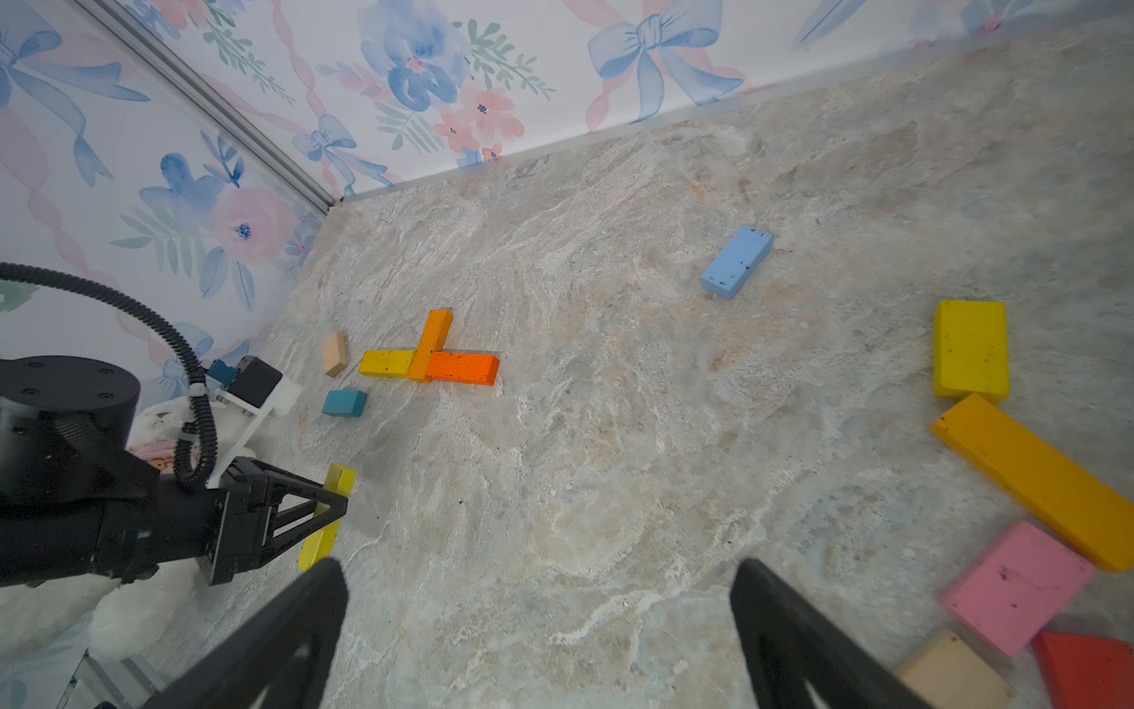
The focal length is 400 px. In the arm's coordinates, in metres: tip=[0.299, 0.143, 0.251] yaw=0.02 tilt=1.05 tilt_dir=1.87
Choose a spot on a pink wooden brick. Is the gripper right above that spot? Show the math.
Pink wooden brick: at (1013, 611)
Spot straight below the gripper: (688, 596)
Offset right in the image ≈ 0.164 m
Offset up in the image ≈ -0.005 m
Image right, in the arm's axes = (cos(yaw), sin(yaw)) = (cos(0.02), sin(0.02)) = (1.000, 0.020)
Image up, in the arm's axes = (-sin(yaw), cos(yaw)) = (-0.020, 1.000)
Move = offset right × image right + offset up × image up = 0.164 × (1.000, 0.020) + (-0.005) × (-0.020, 1.000) = (0.164, -0.002) m
New position = tip + move = (0.299, 0.143) + (0.164, -0.002) = (0.463, 0.141) m
Distance to move = √(0.164² + (-0.002)²) = 0.164 m
Lined up (within 0.02 m)? 0.164 ≥ 0.02, so no
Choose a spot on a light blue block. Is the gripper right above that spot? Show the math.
Light blue block: at (750, 244)
Spot straight below the gripper: (688, 596)
Offset right in the image ≈ 0.099 m
Offset up in the image ≈ 0.256 m
Image right, in the arm's axes = (cos(yaw), sin(yaw)) = (cos(0.02), sin(0.02)) = (1.000, 0.020)
Image up, in the arm's axes = (-sin(yaw), cos(yaw)) = (-0.020, 1.000)
Move = offset right × image right + offset up × image up = 0.099 × (1.000, 0.020) + 0.256 × (-0.020, 1.000) = (0.094, 0.258) m
New position = tip + move = (0.299, 0.143) + (0.094, 0.258) = (0.393, 0.401) m
Distance to move = √(0.094² + 0.258²) = 0.275 m
Lined up (within 0.02 m)? 0.275 ≥ 0.02, so no
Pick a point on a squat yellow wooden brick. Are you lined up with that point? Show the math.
Squat yellow wooden brick: at (970, 326)
Spot straight below the gripper: (688, 596)
Offset right in the image ≈ 0.208 m
Offset up in the image ≈ 0.147 m
Image right, in the arm's axes = (cos(yaw), sin(yaw)) = (cos(0.02), sin(0.02)) = (1.000, 0.020)
Image up, in the arm's axes = (-sin(yaw), cos(yaw)) = (-0.020, 1.000)
Move = offset right × image right + offset up × image up = 0.208 × (1.000, 0.020) + 0.147 × (-0.020, 1.000) = (0.205, 0.151) m
New position = tip + move = (0.299, 0.143) + (0.205, 0.151) = (0.504, 0.294) m
Distance to move = √(0.205² + 0.151²) = 0.255 m
Lined up (within 0.02 m)? 0.255 ≥ 0.02, so no
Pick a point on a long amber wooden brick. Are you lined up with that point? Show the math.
Long amber wooden brick: at (970, 432)
Spot straight below the gripper: (688, 596)
Offset right in the image ≈ 0.182 m
Offset up in the image ≈ 0.082 m
Image right, in the arm's axes = (cos(yaw), sin(yaw)) = (cos(0.02), sin(0.02)) = (1.000, 0.020)
Image up, in the arm's axes = (-sin(yaw), cos(yaw)) = (-0.020, 1.000)
Move = offset right × image right + offset up × image up = 0.182 × (1.000, 0.020) + 0.082 × (-0.020, 1.000) = (0.180, 0.086) m
New position = tip + move = (0.299, 0.143) + (0.180, 0.086) = (0.479, 0.229) m
Distance to move = √(0.180² + 0.086²) = 0.199 m
Lined up (within 0.02 m)? 0.199 ≥ 0.02, so no
